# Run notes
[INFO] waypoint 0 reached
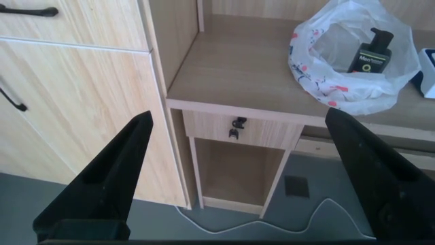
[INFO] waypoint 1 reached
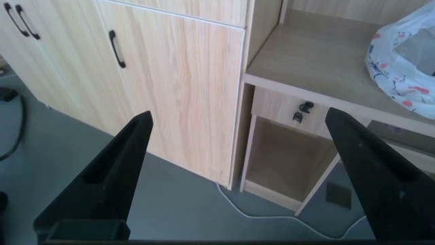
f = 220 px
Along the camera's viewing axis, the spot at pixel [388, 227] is 8.2 cm out.
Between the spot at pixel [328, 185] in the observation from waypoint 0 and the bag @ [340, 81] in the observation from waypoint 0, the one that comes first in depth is the bag @ [340, 81] in the observation from waypoint 0.
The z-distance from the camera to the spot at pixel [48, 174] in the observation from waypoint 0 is 91.1 cm.
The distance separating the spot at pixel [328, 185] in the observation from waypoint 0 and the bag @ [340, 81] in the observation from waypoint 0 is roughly 77.5 cm.
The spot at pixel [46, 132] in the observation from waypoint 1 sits 125.8 cm from the camera.
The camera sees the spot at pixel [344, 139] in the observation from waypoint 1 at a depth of 11.3 cm.
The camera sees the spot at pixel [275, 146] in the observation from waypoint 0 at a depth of 56.8 cm.
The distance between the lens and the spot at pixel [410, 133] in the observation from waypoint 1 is 52.0 cm.
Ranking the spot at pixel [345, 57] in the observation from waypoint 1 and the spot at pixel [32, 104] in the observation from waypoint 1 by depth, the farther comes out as the spot at pixel [32, 104] in the observation from waypoint 1.
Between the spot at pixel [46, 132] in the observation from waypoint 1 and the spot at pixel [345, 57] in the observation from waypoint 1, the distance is 149.1 cm.
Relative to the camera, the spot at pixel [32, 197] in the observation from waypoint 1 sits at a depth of 104.6 cm.
